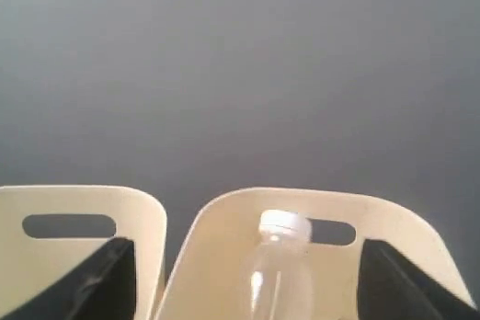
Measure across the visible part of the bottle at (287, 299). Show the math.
True span: about 5.4 cm
Edge pixels: (251, 298), (312, 301)
Apparent span = sqrt((312 - 251)^2 + (301 - 298)^2) = 61 px
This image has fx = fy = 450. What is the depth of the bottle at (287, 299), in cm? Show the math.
Distance = focal length * true span / apparent span = 450 * 5.4 / 61 = 39.8 cm
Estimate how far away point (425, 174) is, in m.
0.687
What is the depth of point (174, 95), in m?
0.646
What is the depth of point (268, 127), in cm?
66.0
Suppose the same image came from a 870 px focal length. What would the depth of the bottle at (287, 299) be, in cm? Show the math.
Distance = focal length * true span / apparent span = 870 * 5.4 / 61 = 77.0 cm
